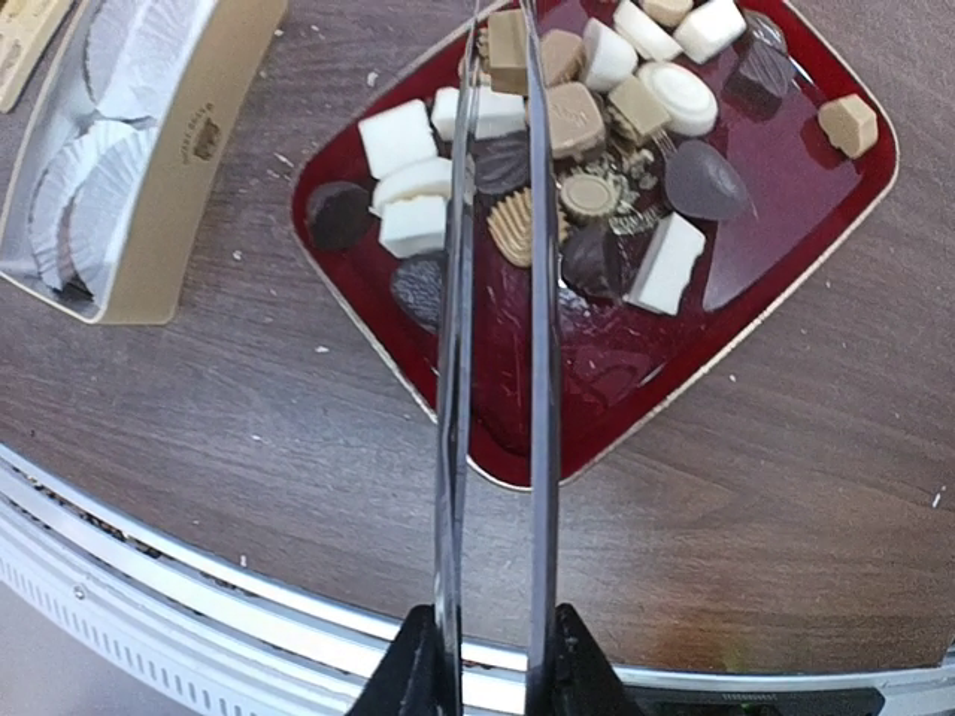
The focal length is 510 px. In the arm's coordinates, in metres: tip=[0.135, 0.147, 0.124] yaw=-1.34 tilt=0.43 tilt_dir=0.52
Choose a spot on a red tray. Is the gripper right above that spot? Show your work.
Red tray: pixel (631, 358)
Where the gripper would land: (525, 496)
Offset right in the picture ≈ 0.043 m
Offset up in the picture ≈ 0.051 m
Picture right, in the arm's axes = (cos(yaw), sin(yaw)) = (cos(-1.34), sin(-1.34)) = (0.229, -0.973)
Picture up, in the arm's axes = (-sin(yaw), cos(yaw)) = (0.973, 0.229)
Move = offset right × picture right + offset up × picture up = 0.043 × (0.229, -0.973) + 0.051 × (0.973, 0.229) = (0.059, -0.030) m
Goal = tip + move = (0.135, 0.147) + (0.059, -0.030) = (0.194, 0.117) m
Length of the move = √(0.059² + (-0.030)²) = 0.066 m
Lined up (within 0.02 m)? 0.066 ≥ 0.02, so no
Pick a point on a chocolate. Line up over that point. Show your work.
Chocolate: pixel (339, 220)
Where the gripper would land: (525, 496)
Offset right in the picture ≈ -0.071 m
Offset up in the picture ≈ 0.109 m
Picture right, in the arm's axes = (cos(yaw), sin(yaw)) = (cos(-1.34), sin(-1.34)) = (0.229, -0.973)
Picture up, in the arm's axes = (-sin(yaw), cos(yaw)) = (0.973, 0.229)
Move = offset right × picture right + offset up × picture up = -0.071 × (0.229, -0.973) + 0.109 × (0.973, 0.229) = (0.090, 0.094) m
Goal = tip + move = (0.135, 0.147) + (0.090, 0.094) = (0.225, 0.241) m
Length of the move = √(0.090² + 0.094²) = 0.130 m
Lined up before moving (within 0.02 m)? 0.130 ≥ 0.02, so no
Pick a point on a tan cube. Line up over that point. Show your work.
Tan cube: pixel (846, 120)
Where the gripper would land: (525, 496)
Offset right in the picture ≈ 0.144 m
Offset up in the picture ≈ 0.151 m
Picture right, in the arm's axes = (cos(yaw), sin(yaw)) = (cos(-1.34), sin(-1.34)) = (0.229, -0.973)
Picture up, in the arm's axes = (-sin(yaw), cos(yaw)) = (0.973, 0.229)
Move = offset right × picture right + offset up × picture up = 0.144 × (0.229, -0.973) + 0.151 × (0.973, 0.229) = (0.180, -0.106) m
Goal = tip + move = (0.135, 0.147) + (0.180, -0.106) = (0.315, 0.041) m
Length of the move = √(0.180² + (-0.106)²) = 0.209 m
Lined up before moving (within 0.02 m)? 0.209 ≥ 0.02, so no
